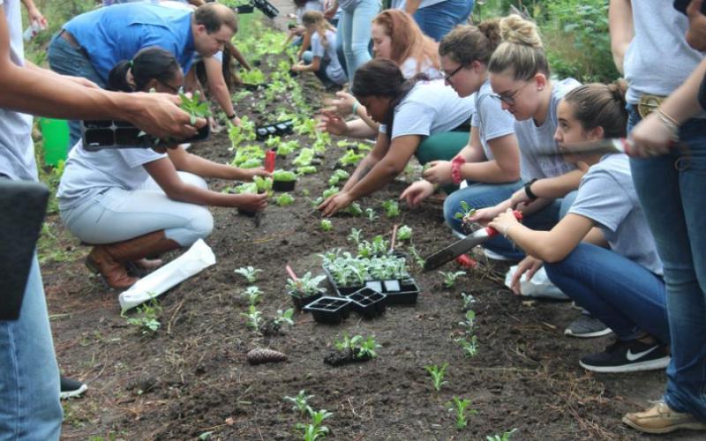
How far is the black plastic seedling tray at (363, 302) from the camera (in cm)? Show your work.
Edges: (346, 297), (386, 297)
Actual size ≈ 19.6 cm
Size in pixels = 386 − 346 = 40 px
Focal length ≈ 830 px
Depth = focal length × actual size / size in pixels = 830 × 19.6 / 40 = 406.7 cm
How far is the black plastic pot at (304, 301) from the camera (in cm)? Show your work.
Edges: (290, 298), (322, 295)
Actual size ≈ 16.5 cm
Size in pixels = √((322 − 290)² + (298 − 295)²) = 32 px
Depth = focal length × actual size / size in pixels = 830 × 16.5 / 32 = 428.0 cm
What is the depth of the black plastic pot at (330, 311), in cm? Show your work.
Edges: (304, 307), (350, 312)
Actual size ≈ 22.5 cm
Size in pixels = √((350 − 304)² + (312 − 307)²) = 46 px
Depth = focal length × actual size / size in pixels = 830 × 22.5 / 46 = 406.0 cm
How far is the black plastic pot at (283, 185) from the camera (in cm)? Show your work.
Edges: (272, 185), (295, 185)
Actual size ≈ 17.7 cm
Size in pixels = 295 − 272 = 23 px
Depth = focal length × actual size / size in pixels = 830 × 17.7 / 23 = 638.7 cm
